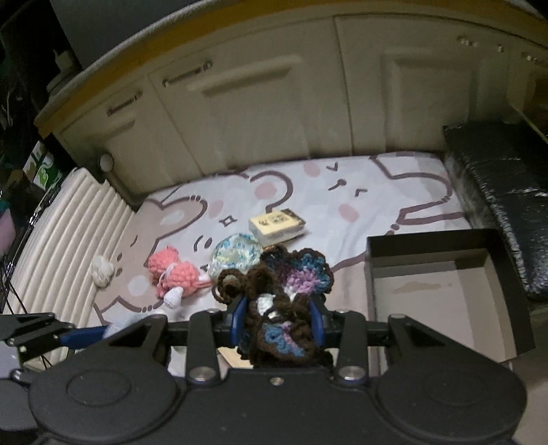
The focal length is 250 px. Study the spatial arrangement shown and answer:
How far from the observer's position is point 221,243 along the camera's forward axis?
15.39 inches

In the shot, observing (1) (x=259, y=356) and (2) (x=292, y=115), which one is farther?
(2) (x=292, y=115)

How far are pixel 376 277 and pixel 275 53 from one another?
37.9 centimetres

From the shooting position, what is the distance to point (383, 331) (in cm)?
8.5

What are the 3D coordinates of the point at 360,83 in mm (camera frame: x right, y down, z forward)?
(141, -265, 364)

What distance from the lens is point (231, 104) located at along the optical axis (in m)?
0.42

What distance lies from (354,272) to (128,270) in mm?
440

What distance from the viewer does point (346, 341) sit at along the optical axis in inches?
2.82

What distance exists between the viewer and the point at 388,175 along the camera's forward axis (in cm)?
43.4

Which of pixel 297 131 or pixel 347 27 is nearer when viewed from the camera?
pixel 347 27

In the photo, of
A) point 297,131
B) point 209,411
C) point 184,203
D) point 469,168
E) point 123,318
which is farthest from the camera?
point 184,203

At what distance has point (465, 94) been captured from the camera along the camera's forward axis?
325 millimetres

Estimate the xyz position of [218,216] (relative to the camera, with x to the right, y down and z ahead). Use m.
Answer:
(-0.117, -0.038, 0.481)

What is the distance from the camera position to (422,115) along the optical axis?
1.274 ft

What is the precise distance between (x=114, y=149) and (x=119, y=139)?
0.132ft

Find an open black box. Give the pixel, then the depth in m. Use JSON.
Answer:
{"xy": [445, 291], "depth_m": 0.281}

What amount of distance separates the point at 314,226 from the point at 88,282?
49.8 centimetres

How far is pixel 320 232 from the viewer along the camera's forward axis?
1.297ft
